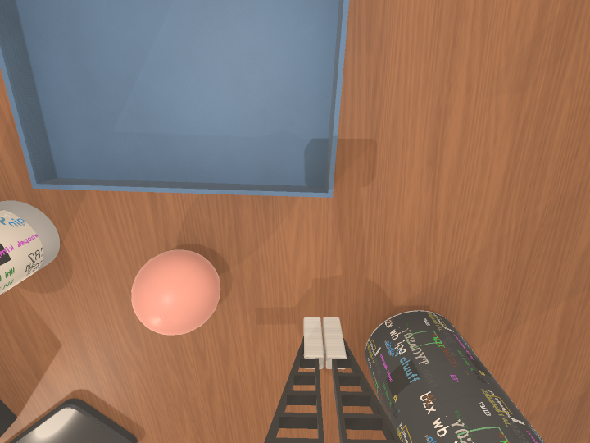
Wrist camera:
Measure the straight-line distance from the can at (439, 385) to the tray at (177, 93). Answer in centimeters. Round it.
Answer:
22 centimeters
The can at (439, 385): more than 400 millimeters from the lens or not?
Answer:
no
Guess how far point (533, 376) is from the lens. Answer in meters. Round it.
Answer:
Looks like 0.26 meters.
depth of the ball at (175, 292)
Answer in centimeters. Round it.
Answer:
It's roughly 16 centimeters from the lens.
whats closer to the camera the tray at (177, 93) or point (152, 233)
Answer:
The tray at (177, 93).
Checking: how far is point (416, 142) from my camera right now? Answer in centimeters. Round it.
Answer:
Approximately 19 centimeters.
